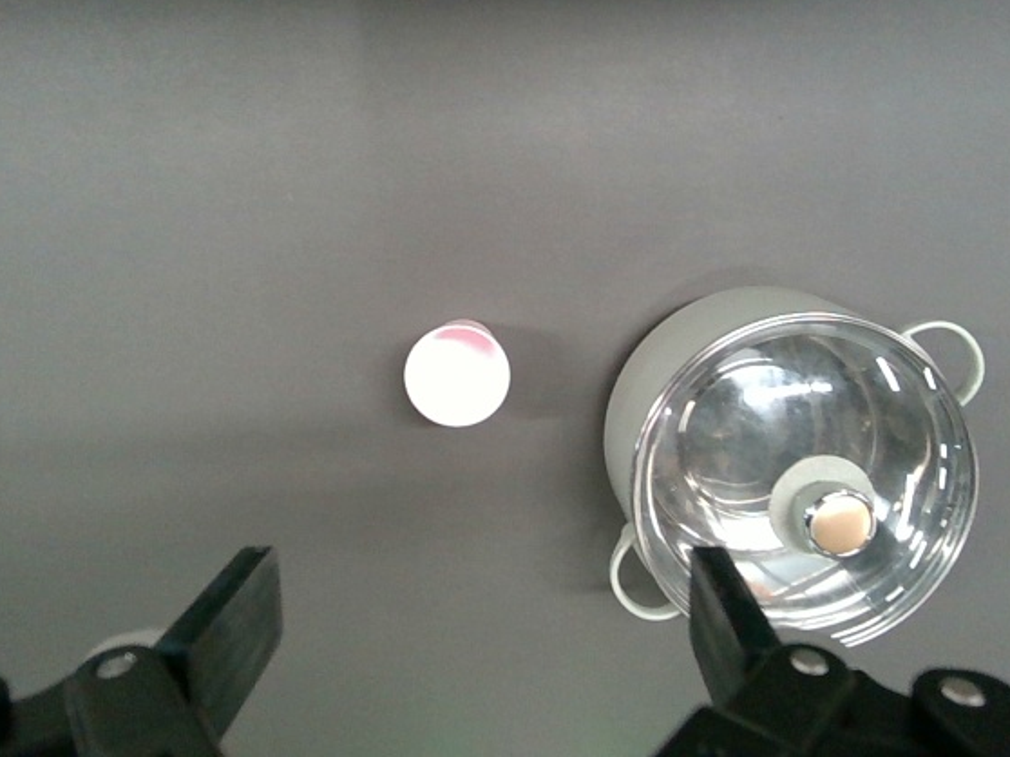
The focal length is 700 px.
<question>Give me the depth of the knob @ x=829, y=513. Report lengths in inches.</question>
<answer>Estimated at 16.6 inches.</answer>
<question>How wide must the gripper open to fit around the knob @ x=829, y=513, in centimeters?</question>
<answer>roughly 4.0 centimeters</answer>
